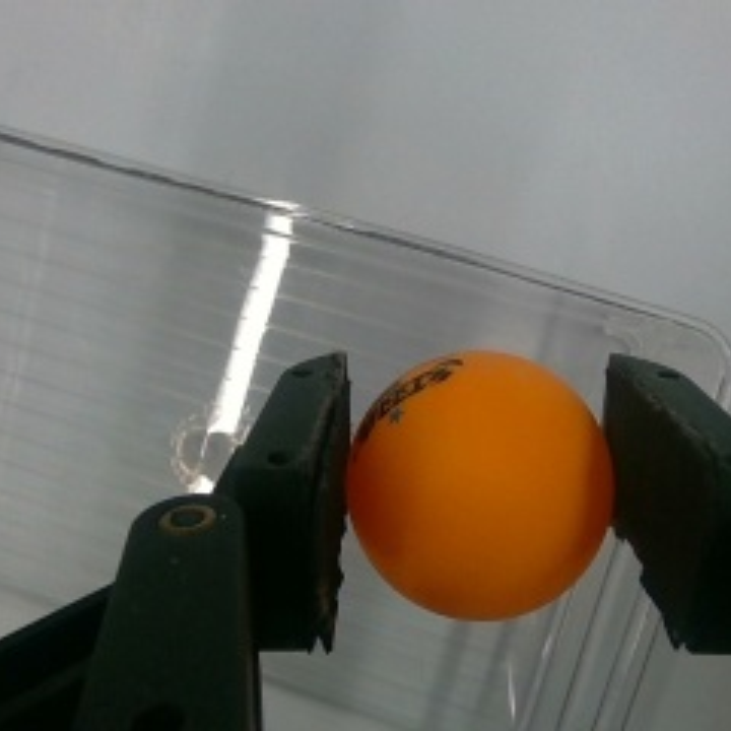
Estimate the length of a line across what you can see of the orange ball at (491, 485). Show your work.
Real size: about 3.3 cm
Edges: (348, 485), (613, 485)
Size in the image = 613 - 348 = 265 px
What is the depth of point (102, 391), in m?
0.23
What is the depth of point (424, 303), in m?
0.21
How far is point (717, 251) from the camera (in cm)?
20.0
